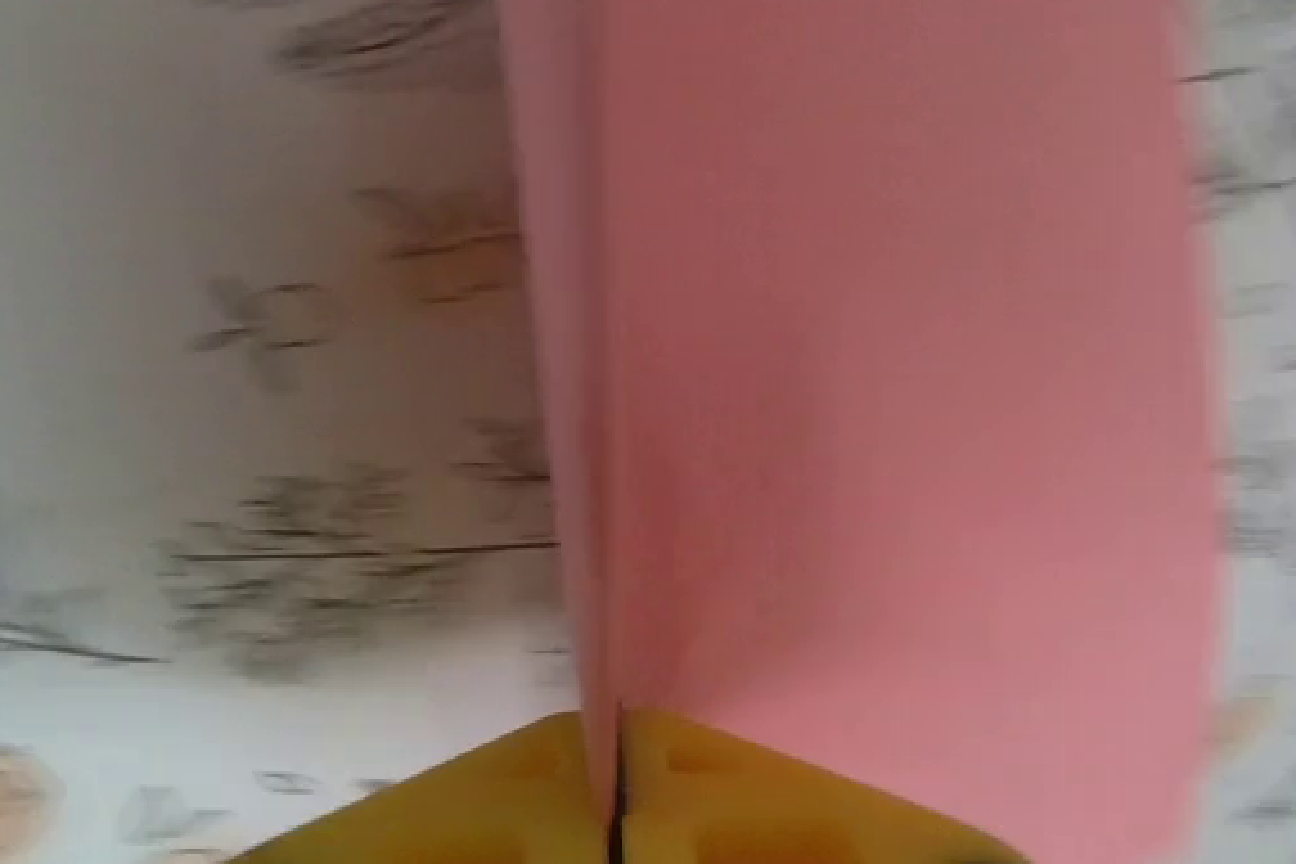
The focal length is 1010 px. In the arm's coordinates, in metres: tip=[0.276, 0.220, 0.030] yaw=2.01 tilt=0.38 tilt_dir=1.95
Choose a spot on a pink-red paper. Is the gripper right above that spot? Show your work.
Pink-red paper: at (857, 212)
Going straight down, the gripper lands at: (547, 633)
Gap right in the picture ≈ 0.033 m
Gap up in the picture ≈ 0.043 m
Picture right, in the arm's axes = (cos(yaw), sin(yaw)) = (cos(2.01), sin(2.01)) = (-0.425, 0.905)
Picture up, in the arm's axes = (-sin(yaw), cos(yaw)) = (-0.905, -0.425)
Move = gap right · picture right + gap up · picture up = 0.033 · (-0.425, 0.905) + 0.043 · (-0.905, -0.425) = (-0.053, 0.012) m
New position = tip + move = (0.276, 0.220) + (-0.053, 0.012) = (0.223, 0.232) m
Length of the move = √((-0.053)² + 0.012²) = 0.054 m
Lined up (within 0.02 m)? 0.054 ≥ 0.02, so no
